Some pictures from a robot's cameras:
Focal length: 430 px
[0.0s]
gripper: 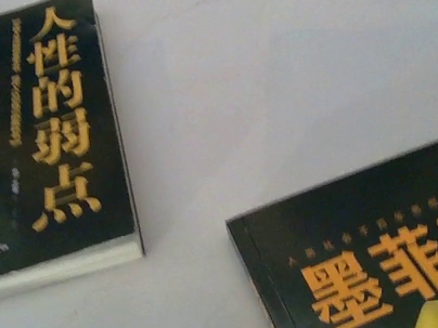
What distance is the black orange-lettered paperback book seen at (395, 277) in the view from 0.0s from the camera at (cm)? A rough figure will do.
16 cm

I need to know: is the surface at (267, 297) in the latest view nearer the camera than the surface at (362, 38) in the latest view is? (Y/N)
Y

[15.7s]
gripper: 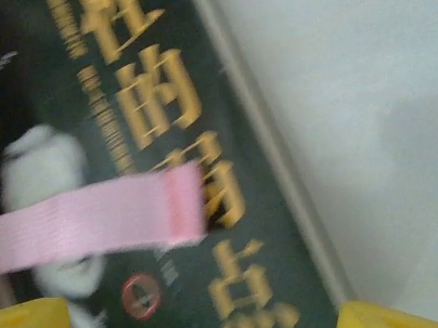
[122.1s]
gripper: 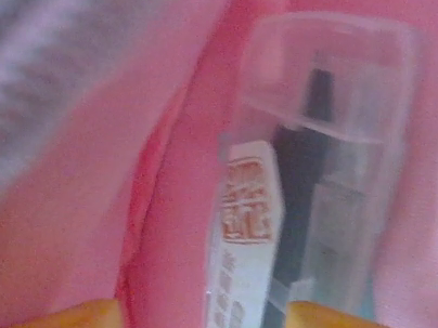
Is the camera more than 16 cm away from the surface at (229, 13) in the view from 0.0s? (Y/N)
Y

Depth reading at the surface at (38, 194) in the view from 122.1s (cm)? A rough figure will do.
5 cm

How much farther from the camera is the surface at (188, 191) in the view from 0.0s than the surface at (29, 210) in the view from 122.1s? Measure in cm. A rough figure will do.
16 cm

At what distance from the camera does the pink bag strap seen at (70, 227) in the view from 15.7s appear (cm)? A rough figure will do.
17 cm

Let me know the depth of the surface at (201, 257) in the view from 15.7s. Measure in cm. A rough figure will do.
15 cm

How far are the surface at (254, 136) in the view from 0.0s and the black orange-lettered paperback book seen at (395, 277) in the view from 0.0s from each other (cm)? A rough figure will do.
10 cm

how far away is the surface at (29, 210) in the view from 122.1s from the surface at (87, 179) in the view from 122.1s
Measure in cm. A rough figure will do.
1 cm

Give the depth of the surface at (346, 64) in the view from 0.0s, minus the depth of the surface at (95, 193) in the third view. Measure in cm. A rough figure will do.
20 cm

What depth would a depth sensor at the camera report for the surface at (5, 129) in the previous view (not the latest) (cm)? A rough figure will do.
19 cm

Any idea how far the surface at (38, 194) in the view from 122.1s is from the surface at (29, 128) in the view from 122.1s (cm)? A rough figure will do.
1 cm

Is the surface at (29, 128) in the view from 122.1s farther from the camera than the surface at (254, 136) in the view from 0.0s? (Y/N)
N

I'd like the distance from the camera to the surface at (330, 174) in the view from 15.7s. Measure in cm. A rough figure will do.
14 cm

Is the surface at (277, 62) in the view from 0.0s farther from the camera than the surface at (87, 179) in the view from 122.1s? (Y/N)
Y

